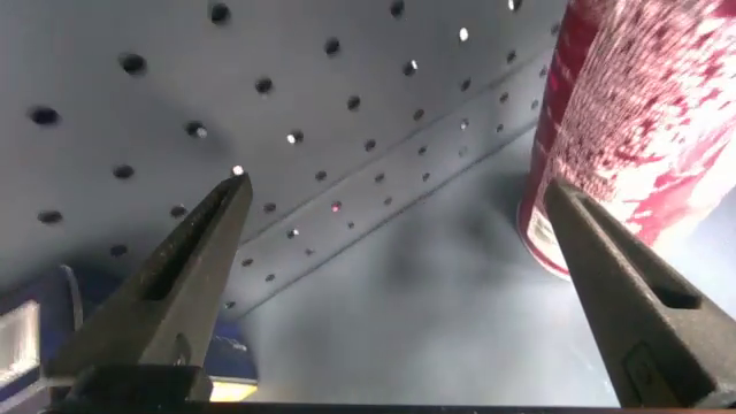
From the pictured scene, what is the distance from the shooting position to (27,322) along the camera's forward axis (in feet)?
0.36
